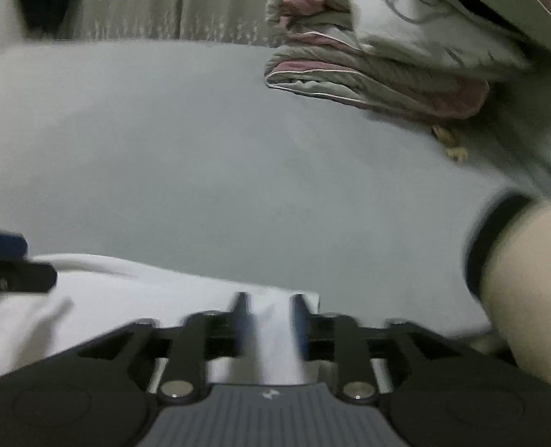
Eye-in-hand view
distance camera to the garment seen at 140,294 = 5.8 inches
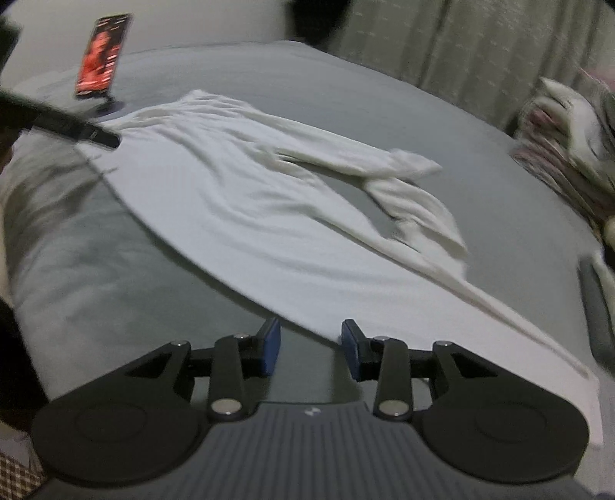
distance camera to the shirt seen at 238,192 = 9.9 inches
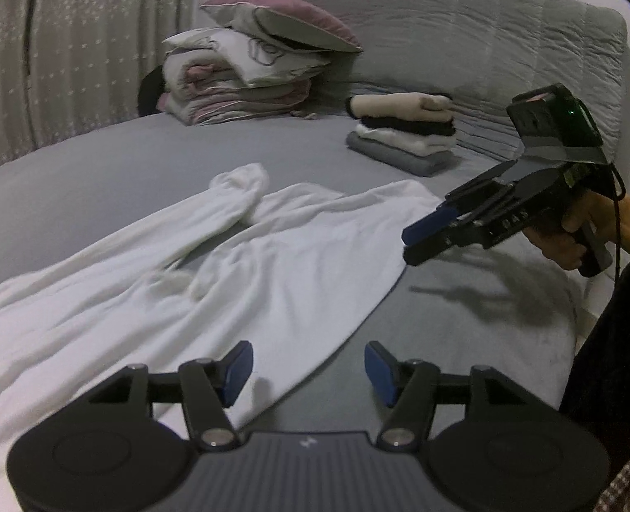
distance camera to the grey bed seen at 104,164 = 22.1 inches
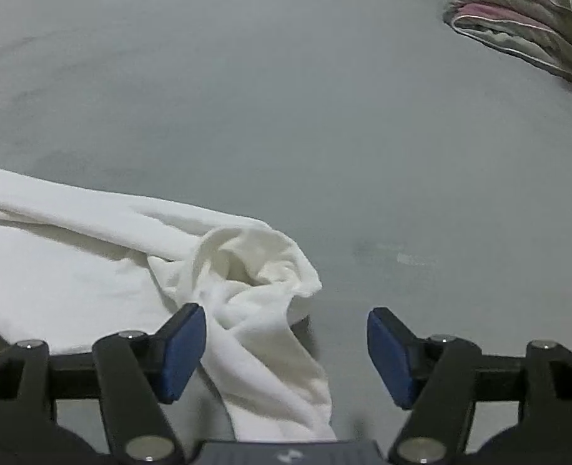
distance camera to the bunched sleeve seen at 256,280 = 7.4 inches
